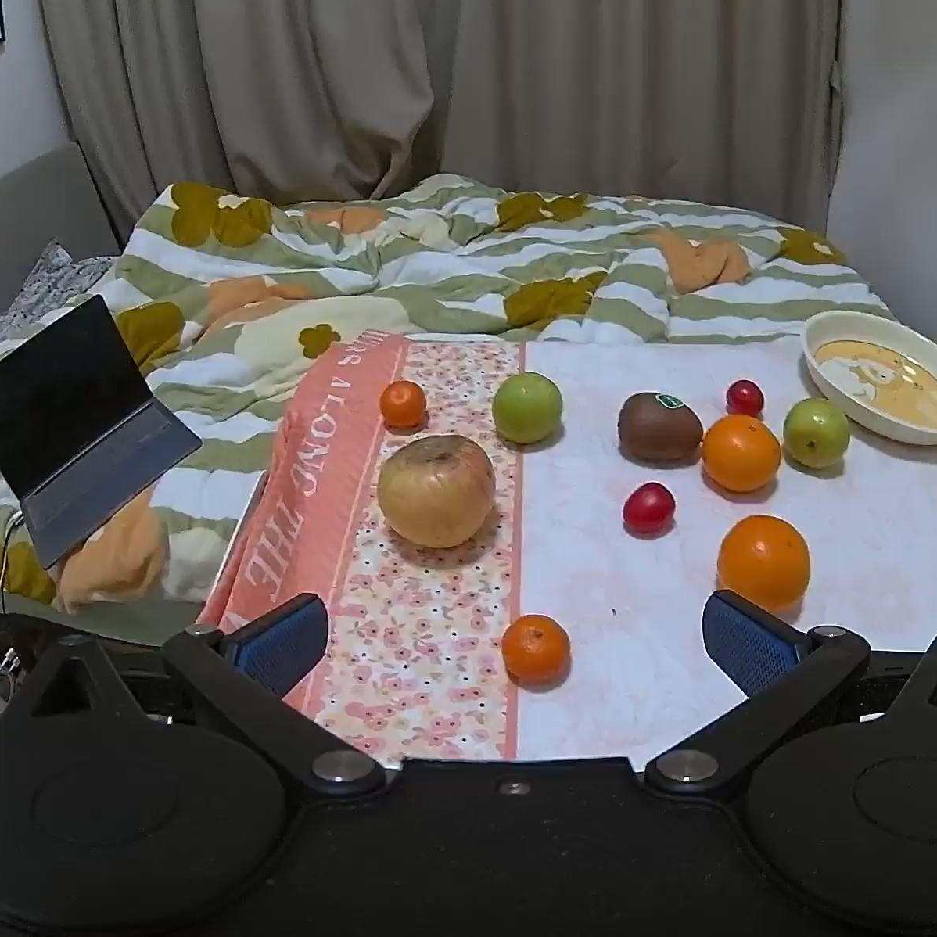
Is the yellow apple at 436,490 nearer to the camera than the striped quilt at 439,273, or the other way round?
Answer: the yellow apple
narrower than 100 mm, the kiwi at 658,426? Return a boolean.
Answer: true
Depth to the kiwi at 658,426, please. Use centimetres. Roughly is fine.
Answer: 40 cm
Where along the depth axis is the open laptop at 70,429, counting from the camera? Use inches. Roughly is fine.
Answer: 28 in
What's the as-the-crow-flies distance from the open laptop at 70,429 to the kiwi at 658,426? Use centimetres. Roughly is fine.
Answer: 85 cm
